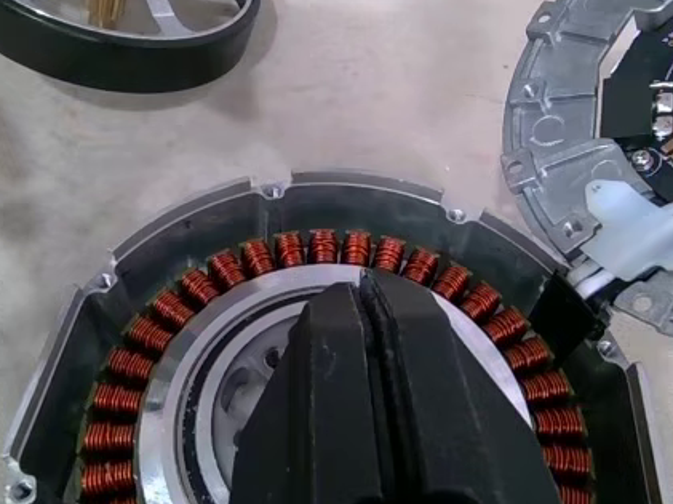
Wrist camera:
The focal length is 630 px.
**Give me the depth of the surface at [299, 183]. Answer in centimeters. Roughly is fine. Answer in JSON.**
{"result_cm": 13}

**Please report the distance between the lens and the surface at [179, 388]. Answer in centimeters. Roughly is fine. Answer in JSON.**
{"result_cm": 10}

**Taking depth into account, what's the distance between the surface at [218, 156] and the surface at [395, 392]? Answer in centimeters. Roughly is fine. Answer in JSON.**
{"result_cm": 11}

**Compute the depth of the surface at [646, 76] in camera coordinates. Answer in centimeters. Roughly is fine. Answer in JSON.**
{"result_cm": 12}

